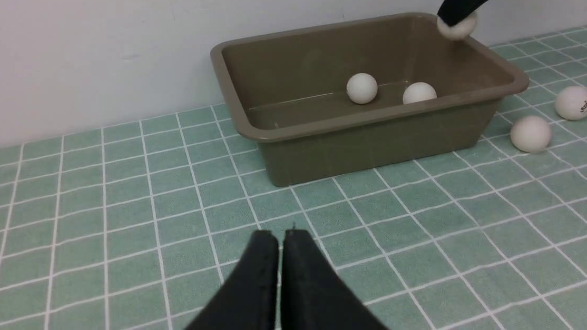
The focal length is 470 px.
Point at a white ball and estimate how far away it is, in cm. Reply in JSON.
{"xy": [573, 99], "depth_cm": 55.7}
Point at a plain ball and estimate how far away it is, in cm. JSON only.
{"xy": [456, 33], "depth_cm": 52.1}
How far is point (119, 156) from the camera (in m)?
0.567
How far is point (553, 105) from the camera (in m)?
0.610
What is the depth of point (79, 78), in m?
0.578
